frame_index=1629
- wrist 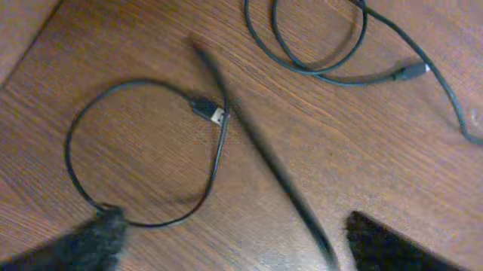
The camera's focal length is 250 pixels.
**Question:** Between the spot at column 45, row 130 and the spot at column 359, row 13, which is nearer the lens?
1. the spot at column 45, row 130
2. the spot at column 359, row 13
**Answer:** 1.

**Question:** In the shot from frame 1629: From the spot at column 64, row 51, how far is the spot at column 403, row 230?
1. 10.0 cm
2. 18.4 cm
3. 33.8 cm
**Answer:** 3.

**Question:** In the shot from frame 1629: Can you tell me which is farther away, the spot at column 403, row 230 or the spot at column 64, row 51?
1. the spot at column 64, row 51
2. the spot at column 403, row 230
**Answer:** 2.

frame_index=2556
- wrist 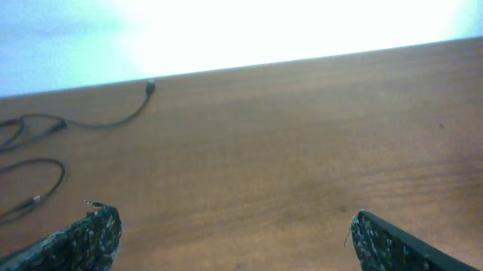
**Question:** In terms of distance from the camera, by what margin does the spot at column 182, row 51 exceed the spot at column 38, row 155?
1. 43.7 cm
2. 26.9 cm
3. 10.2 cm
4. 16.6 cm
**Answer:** 4.

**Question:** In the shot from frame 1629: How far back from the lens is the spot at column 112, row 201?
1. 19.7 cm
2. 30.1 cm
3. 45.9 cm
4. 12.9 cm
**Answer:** 1.

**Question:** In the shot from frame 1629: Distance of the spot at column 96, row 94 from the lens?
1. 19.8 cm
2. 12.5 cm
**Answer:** 1.

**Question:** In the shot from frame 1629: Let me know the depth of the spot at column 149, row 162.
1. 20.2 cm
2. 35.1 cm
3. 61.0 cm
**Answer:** 1.

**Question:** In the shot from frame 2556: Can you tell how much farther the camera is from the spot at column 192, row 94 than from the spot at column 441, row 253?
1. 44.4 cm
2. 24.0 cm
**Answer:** 1.

